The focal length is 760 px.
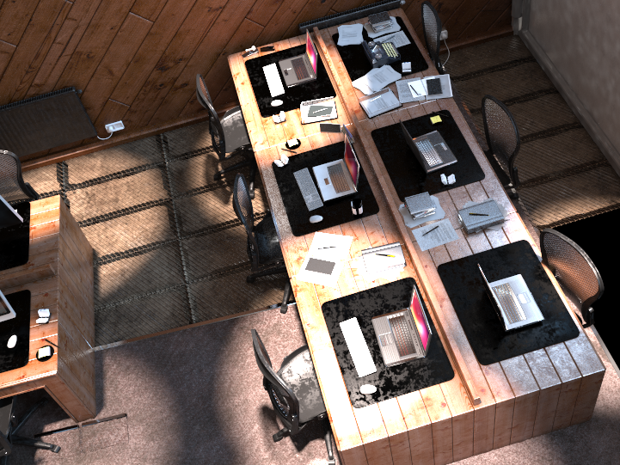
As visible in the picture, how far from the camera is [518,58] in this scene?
771cm

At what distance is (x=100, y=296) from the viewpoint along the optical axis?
6.64 meters

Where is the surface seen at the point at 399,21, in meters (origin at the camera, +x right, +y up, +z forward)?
(0.84, 2.00, 7.18)

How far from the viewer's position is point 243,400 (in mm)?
5781

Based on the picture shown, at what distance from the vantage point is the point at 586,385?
481 cm

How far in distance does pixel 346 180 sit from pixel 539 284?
1.69 metres

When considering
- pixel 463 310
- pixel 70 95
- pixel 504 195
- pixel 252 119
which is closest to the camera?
pixel 463 310

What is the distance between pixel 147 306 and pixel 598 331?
3642 mm

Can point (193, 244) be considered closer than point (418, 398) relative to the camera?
No

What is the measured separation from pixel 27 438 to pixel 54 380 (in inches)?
27.8

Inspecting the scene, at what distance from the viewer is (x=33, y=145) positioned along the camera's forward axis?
7553 mm

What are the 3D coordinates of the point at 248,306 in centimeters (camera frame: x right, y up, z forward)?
(-51, -61, 633)

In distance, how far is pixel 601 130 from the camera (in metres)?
6.77

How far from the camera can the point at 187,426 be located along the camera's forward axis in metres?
5.73

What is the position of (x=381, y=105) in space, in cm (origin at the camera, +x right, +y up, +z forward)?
(61, 108, 649)

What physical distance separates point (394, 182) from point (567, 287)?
5.01ft

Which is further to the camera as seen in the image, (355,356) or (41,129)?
(41,129)

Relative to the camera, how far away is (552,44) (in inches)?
287

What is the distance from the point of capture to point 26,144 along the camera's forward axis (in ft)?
24.7

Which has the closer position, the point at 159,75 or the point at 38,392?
the point at 38,392

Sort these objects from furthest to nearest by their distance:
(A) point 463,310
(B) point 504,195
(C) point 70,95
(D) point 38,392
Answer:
(C) point 70,95, (D) point 38,392, (B) point 504,195, (A) point 463,310

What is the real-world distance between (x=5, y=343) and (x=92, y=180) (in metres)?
2.42

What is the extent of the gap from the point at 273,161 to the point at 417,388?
93.5 inches
